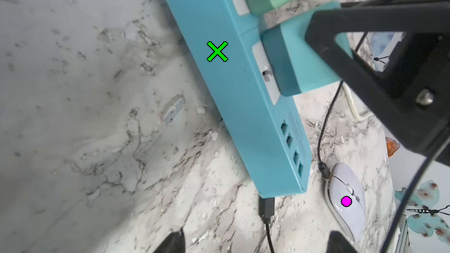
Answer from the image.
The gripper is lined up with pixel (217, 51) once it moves 19 mm to the left and 63 mm up.
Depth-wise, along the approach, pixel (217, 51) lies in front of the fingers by 57 mm.
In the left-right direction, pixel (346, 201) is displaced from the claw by 106 mm to the right.
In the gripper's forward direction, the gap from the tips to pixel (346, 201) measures 118 mm.
